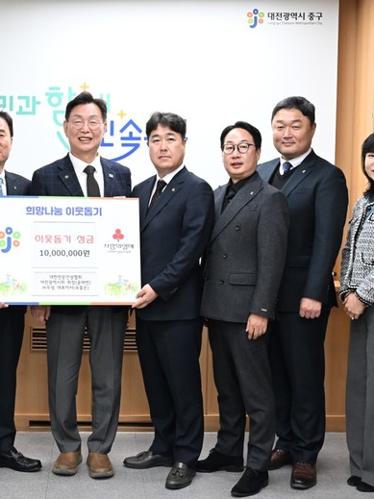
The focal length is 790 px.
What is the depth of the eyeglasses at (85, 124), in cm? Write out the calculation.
Opposite edges: (65, 123), (105, 123)
True size ≈ 17.9 cm
Size in pixels = 105 − 65 = 40 px
Distance from the camera = focal length × true size / size in pixels = 790 × 17.9 / 40 = 353.5 cm
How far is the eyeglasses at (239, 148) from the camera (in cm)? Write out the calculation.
Opposite edges: (223, 147), (252, 146)
True size ≈ 12.9 cm
Size in pixels = √((252 − 223)² + (147 − 146)²) = 29 px
Distance from the camera = focal length × true size / size in pixels = 790 × 12.9 / 29 = 351.4 cm
